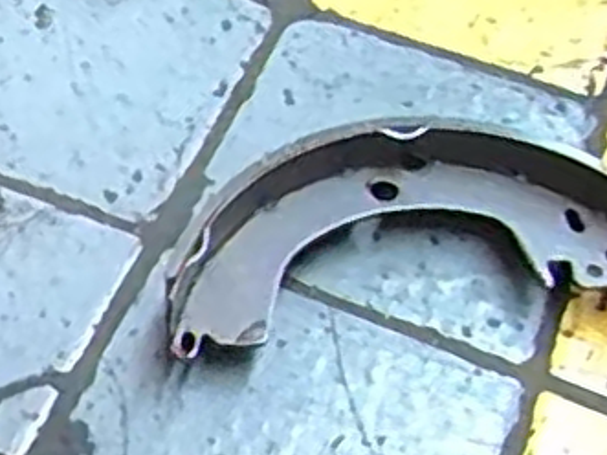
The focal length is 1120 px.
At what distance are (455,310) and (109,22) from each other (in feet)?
0.678

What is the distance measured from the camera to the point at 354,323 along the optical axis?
0.425 meters

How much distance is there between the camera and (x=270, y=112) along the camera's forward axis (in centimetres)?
49.0

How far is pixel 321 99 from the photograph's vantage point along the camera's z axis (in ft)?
1.632

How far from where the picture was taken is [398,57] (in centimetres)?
52.2

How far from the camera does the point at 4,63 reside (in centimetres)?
49.0

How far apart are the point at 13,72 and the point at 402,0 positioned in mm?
189

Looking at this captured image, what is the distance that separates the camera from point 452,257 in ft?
1.475

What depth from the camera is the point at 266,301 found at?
396 mm

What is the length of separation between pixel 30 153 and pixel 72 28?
0.076m

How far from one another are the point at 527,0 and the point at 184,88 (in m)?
0.184

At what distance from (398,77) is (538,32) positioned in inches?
3.23

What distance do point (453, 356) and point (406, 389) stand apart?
1.00 inches

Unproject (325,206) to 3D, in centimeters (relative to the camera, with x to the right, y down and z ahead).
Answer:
(0.8, -0.8, 42.8)

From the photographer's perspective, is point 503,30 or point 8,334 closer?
point 8,334

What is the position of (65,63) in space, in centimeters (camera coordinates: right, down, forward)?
(-10.5, -7.3, 49.2)

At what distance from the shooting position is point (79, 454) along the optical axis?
14.93 inches

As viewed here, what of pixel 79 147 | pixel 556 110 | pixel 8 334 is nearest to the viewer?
pixel 8 334

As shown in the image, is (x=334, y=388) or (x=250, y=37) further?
(x=250, y=37)

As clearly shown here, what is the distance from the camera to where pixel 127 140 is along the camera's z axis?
0.467m

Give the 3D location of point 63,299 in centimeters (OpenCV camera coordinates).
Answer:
(-8.9, 2.7, 41.3)

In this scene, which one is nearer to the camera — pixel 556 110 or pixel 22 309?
pixel 22 309

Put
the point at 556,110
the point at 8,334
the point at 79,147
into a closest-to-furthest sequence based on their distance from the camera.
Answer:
the point at 8,334
the point at 79,147
the point at 556,110
